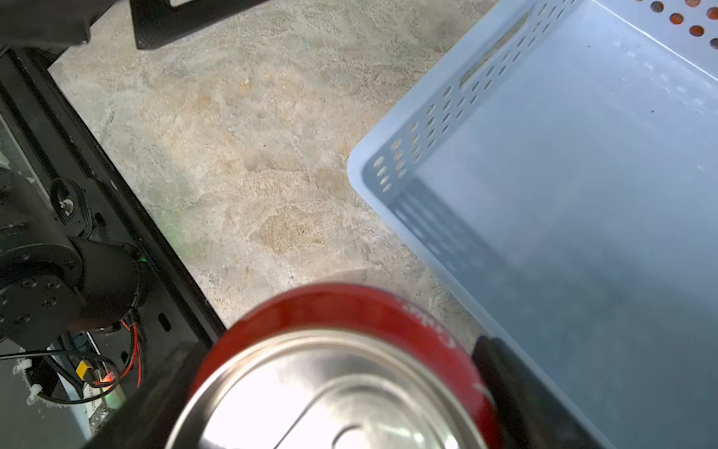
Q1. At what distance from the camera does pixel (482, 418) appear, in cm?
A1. 7.1 centimeters

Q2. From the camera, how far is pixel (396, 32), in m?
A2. 0.344 meters

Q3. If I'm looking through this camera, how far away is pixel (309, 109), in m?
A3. 0.329 meters

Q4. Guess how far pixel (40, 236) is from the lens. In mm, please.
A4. 195 millimeters

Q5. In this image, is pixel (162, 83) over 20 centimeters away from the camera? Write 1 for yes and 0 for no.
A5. 1

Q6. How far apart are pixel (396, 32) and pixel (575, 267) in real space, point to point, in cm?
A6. 24.1 centimeters

